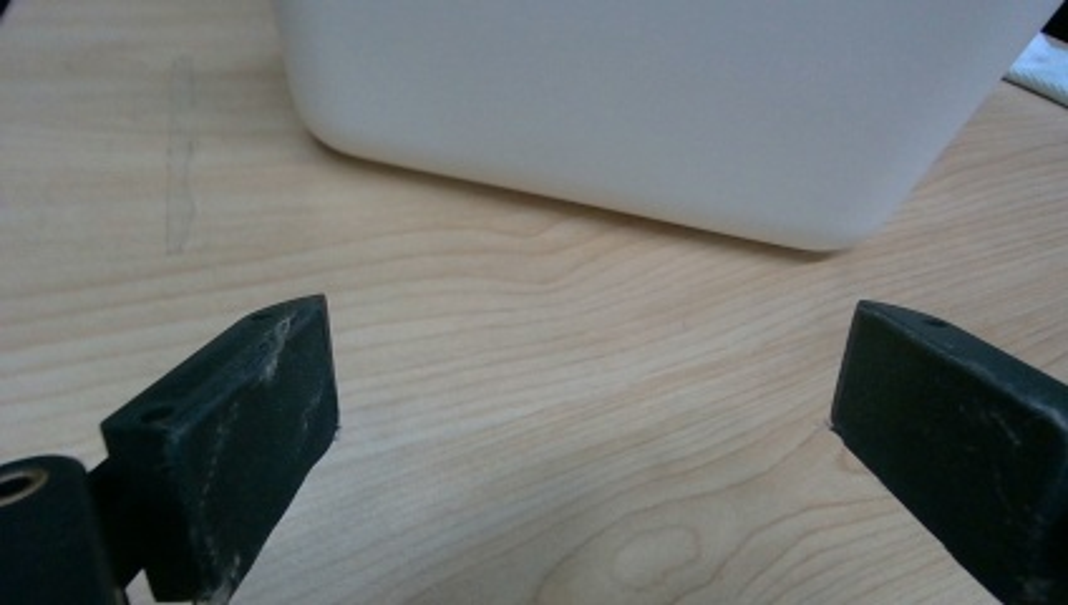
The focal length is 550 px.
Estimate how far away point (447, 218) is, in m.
0.21
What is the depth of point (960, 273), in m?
0.23
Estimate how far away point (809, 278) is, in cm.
21.6
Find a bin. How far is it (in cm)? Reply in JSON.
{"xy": [656, 114], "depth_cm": 18.3}
